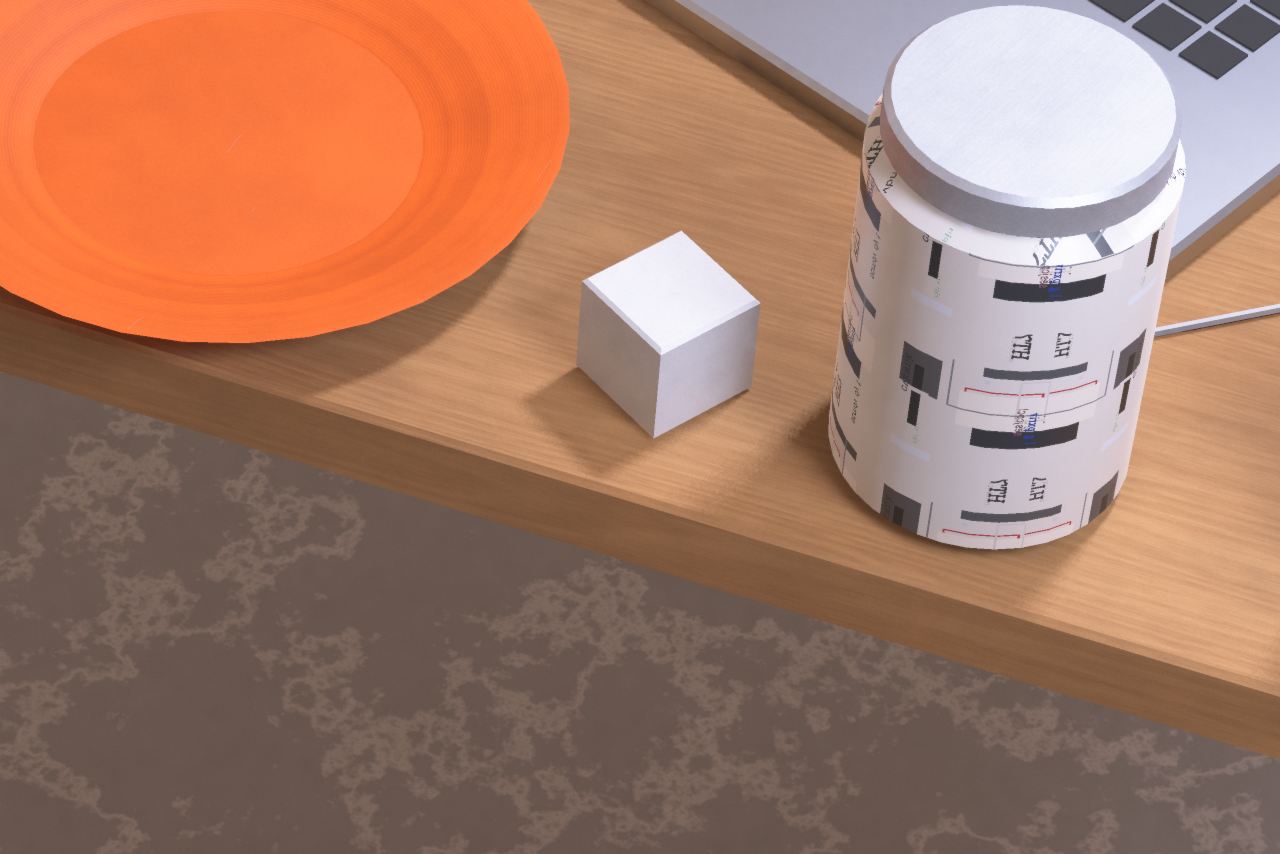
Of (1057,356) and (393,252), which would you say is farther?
(393,252)

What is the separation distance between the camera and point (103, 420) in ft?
8.48

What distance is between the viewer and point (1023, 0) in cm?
149.3

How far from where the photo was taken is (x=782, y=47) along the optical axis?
1.47m

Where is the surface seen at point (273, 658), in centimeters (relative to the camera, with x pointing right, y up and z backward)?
(-19.7, -12.4, -247.1)

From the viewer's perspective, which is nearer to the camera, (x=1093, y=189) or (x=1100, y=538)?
(x=1093, y=189)

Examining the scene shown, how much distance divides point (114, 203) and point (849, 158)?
23.2 cm

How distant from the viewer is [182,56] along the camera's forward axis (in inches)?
57.58

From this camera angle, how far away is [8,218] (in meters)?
1.40

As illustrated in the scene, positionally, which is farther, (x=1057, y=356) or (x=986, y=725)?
(x=986, y=725)

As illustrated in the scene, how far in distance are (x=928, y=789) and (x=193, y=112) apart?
107.2cm

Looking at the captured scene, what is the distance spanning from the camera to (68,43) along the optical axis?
146.0cm

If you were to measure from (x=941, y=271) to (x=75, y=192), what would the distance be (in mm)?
301

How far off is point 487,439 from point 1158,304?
204 millimetres

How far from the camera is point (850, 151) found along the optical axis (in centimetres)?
145.6

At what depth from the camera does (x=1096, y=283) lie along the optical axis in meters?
1.26

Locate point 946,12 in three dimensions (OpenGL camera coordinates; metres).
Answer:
(0.099, 0.134, -1.486)

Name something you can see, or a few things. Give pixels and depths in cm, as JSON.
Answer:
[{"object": "jar", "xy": [1005, 276], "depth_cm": 125.4}]
